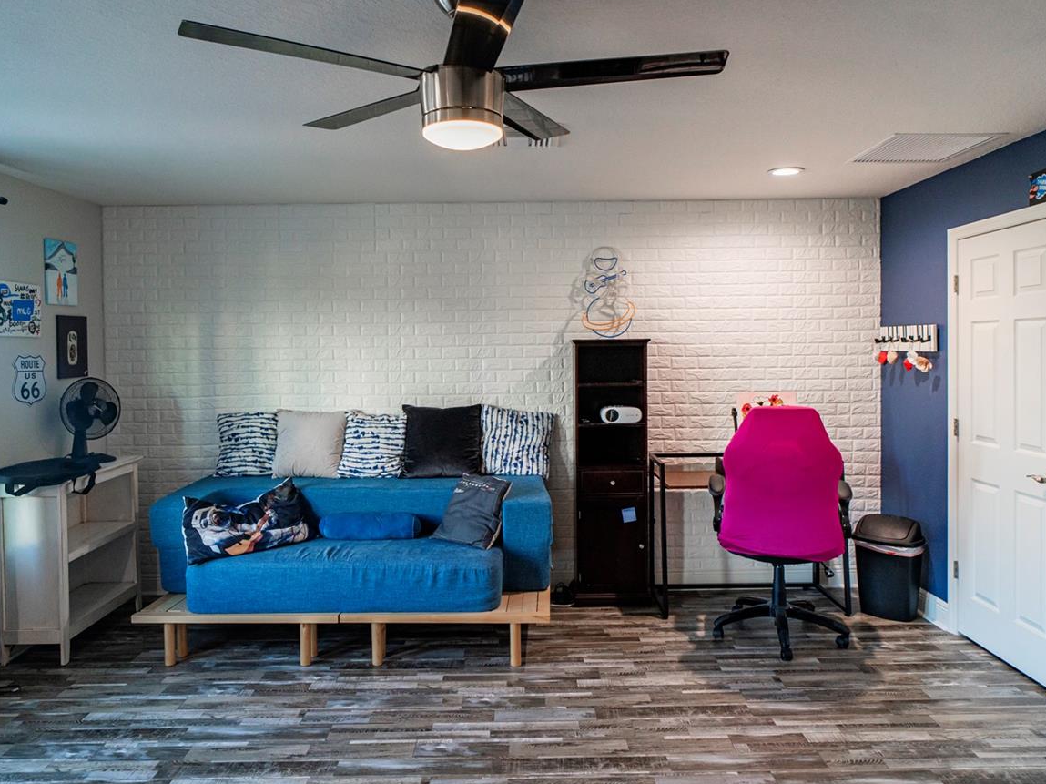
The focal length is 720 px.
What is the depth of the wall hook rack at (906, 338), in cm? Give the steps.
Opposite edges: (874, 341), (938, 338)
Actual span ≈ 37.6 cm
Span in the image = sqrt((938 - 874)^2 + (341 - 338)^2) = 64 px
Distance = focal length * actual span / span in the image = 720 * 37.6 / 64 = 423.0 cm
